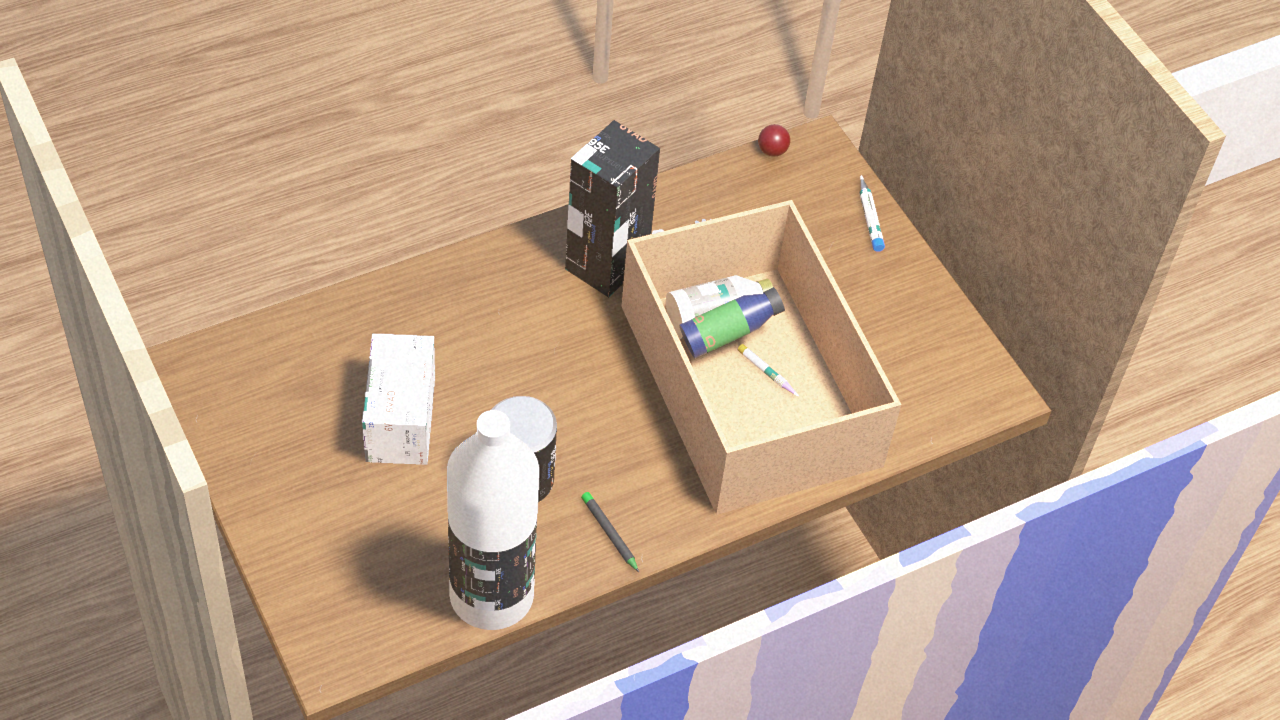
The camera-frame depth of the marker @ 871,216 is 2.5 m.
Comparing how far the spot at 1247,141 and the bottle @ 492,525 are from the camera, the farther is the spot at 1247,141.
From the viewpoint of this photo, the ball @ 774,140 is 2.5 m away.
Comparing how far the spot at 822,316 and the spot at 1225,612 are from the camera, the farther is the spot at 1225,612.
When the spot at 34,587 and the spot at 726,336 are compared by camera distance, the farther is the spot at 34,587.
